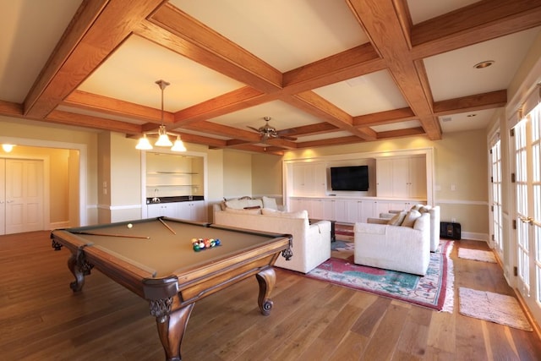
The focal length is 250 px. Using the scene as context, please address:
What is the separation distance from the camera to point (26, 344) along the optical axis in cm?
205

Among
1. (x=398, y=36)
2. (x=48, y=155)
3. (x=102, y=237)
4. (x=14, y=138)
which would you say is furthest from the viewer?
(x=48, y=155)

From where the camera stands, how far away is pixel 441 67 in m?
2.59

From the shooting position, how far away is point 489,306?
2562 millimetres

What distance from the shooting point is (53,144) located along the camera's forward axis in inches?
202

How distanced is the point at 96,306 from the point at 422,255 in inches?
158

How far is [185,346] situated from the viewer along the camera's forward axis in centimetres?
202

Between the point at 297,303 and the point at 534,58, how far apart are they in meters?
3.10

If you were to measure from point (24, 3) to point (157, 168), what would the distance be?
569 cm

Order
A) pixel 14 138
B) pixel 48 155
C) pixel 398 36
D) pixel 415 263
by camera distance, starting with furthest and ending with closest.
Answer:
pixel 48 155 > pixel 14 138 > pixel 415 263 > pixel 398 36

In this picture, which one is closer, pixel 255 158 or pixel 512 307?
pixel 512 307

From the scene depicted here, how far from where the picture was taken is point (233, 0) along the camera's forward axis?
1.60m

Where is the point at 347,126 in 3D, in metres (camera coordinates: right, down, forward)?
(1.40, -0.99, 4.50)

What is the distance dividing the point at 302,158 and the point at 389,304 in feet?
18.9

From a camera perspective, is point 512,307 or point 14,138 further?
point 14,138

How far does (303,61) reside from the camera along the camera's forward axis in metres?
2.42

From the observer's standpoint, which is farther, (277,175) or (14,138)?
(277,175)

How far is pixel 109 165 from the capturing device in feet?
17.3

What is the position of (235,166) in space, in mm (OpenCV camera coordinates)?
(-1272, -490, 8938)

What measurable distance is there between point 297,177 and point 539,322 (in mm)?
6701

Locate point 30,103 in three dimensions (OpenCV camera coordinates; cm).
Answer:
(-315, -101, 322)

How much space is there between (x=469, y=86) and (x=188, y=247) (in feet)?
12.6

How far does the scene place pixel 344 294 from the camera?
288cm
